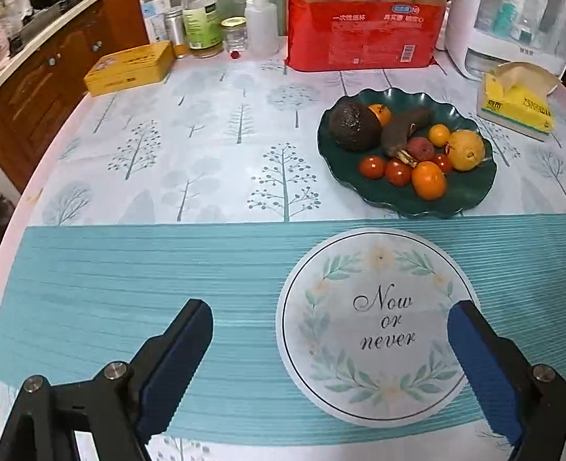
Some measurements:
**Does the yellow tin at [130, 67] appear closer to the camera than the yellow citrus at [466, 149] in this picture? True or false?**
False.

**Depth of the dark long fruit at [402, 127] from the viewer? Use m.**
0.369

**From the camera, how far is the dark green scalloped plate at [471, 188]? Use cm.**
34.5

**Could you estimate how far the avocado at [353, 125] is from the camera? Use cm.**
36.4

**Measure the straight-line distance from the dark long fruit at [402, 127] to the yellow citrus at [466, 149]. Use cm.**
8.6

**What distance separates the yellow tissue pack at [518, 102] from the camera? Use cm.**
38.7

